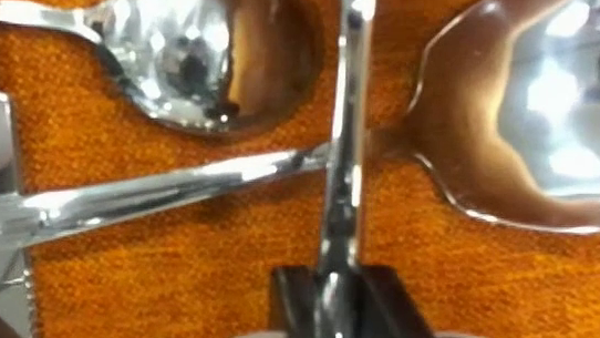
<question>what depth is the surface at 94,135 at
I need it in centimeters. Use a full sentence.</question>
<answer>From the viewpoint of this photo, the surface at 94,135 is 18.4 cm away.</answer>
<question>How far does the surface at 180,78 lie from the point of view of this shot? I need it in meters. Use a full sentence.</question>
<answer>From the lens, the surface at 180,78 is about 0.181 m away.</answer>
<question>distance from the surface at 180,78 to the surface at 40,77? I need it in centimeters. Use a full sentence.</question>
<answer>The distance of the surface at 180,78 from the surface at 40,77 is about 3.3 cm.</answer>
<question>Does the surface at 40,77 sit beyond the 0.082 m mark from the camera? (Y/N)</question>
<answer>Y.</answer>
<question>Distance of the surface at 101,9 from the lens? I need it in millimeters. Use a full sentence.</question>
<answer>From where the picture was taken, the surface at 101,9 is about 178 mm away.</answer>
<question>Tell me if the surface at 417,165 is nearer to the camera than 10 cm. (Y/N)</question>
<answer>N.</answer>
